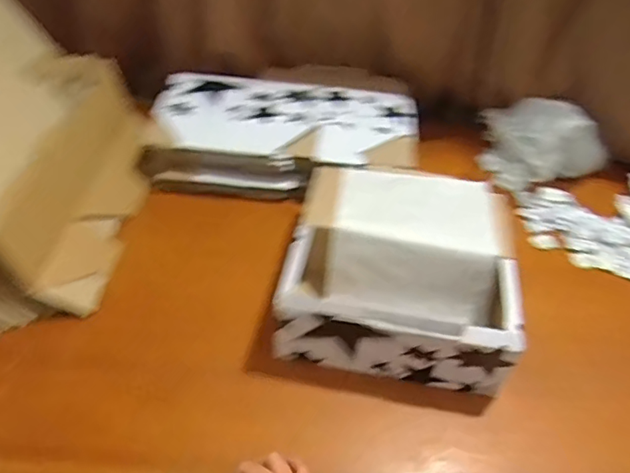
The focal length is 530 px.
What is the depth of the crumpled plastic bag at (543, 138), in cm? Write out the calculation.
Opposite edges: (476, 158), (609, 158)
Physical size ≈ 23.6 cm
Size in the image = 609 - 476 = 133 px
Distance from the camera = focal length · physical size / size in the image = 530 · 23.6 / 133 = 94.0 cm
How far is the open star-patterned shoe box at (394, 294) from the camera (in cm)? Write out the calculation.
Opposite edges: (273, 298), (523, 298)
Physical size ≈ 34.4 cm
Size in the image = 523 - 273 = 250 px
Distance from the camera = focal length · physical size / size in the image = 530 · 34.4 / 250 = 72.9 cm
